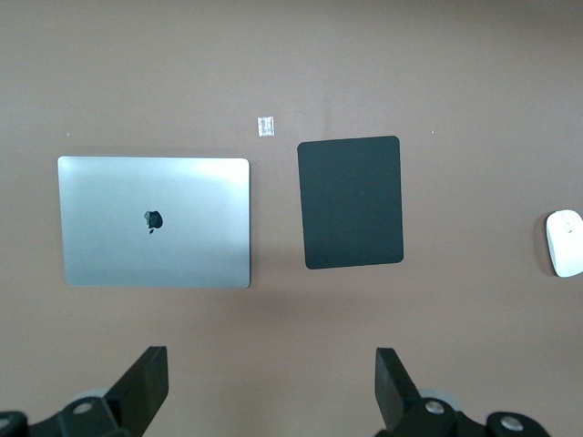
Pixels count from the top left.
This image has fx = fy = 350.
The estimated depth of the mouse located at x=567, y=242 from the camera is 56.8 cm.
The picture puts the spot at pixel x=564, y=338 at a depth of 60.6 cm.
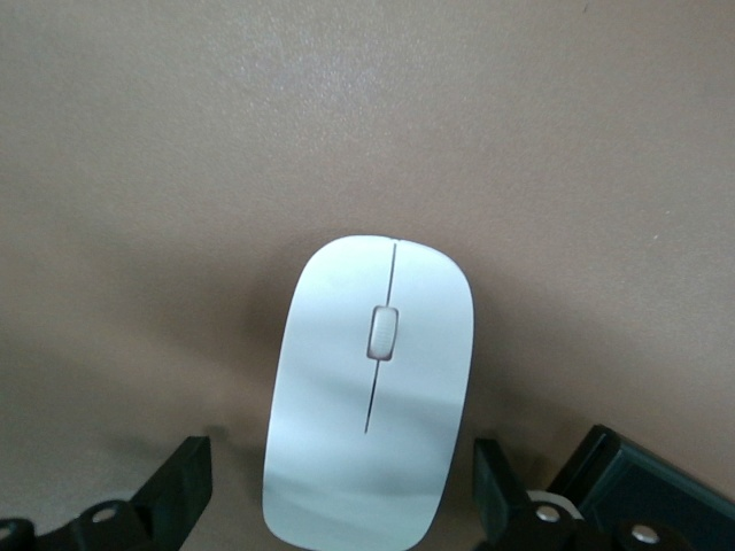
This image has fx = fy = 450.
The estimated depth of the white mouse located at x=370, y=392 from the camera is 13.9 cm.
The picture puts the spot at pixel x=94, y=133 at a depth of 13.7 cm.
